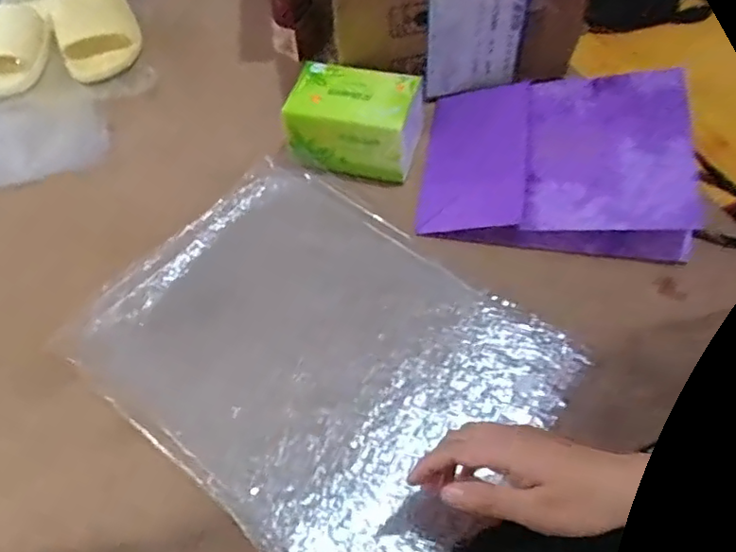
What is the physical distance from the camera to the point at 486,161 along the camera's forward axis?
64.1cm

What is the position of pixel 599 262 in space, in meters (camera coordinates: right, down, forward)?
(0.226, -0.013, 0.611)

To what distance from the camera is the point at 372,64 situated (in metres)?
0.692

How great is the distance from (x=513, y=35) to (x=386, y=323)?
358mm

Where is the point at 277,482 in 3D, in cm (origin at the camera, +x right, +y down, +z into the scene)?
(-7.4, 16.9, 51.1)

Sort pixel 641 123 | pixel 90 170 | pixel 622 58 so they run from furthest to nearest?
pixel 622 58 → pixel 90 170 → pixel 641 123

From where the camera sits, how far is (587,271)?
60.7cm

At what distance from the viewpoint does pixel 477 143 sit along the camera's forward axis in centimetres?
65.5

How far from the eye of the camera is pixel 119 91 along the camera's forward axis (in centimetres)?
75.2

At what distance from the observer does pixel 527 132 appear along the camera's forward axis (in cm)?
64.9

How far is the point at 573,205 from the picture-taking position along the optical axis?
1.996 ft

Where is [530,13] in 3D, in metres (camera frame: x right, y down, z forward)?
(0.175, -0.282, 0.674)

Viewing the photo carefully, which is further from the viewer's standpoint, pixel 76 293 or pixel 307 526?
pixel 76 293

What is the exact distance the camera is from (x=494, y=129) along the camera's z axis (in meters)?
0.662

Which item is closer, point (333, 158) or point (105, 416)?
point (105, 416)

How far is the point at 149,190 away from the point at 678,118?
0.584m

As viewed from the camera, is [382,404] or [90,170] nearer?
[382,404]

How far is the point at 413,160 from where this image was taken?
652 millimetres

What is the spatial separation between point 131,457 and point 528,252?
0.407 metres

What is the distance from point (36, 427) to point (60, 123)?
38.2cm

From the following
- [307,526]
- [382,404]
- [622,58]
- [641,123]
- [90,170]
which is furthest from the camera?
[622,58]

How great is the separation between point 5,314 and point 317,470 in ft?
1.228

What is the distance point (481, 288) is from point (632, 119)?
244mm
